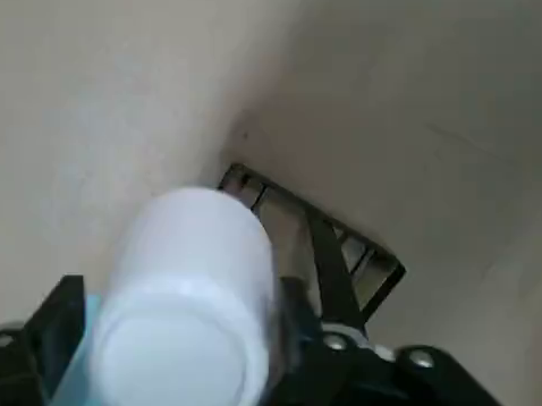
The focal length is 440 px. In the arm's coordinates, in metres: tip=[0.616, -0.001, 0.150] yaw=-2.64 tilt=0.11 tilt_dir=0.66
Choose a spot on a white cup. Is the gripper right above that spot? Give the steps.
White cup: pixel (184, 309)
Going straight down, the gripper lands at: (183, 294)
Offset right in the picture ≈ 0.005 m
Offset up in the picture ≈ 0.011 m, ignoring height (the point only appears below the landing spot because of the viewpoint)
Picture right, in the arm's axes = (cos(yaw), sin(yaw)) = (cos(-2.64), sin(-2.64)) = (-0.877, -0.481)
Picture up, in the arm's axes = (-sin(yaw), cos(yaw)) = (0.481, -0.877)
Move = offset right × picture right + offset up × picture up = 0.005 × (-0.877, -0.481) + 0.011 × (0.481, -0.877) = (0.001, -0.012) m
Goal = tip + move = (0.616, -0.001) + (0.001, -0.012) = (0.617, -0.013) m
Length of the move = √(0.001² + (-0.012)²) = 0.012 m
Lined up (within 0.02 m)? 0.012 < 0.02, so yes
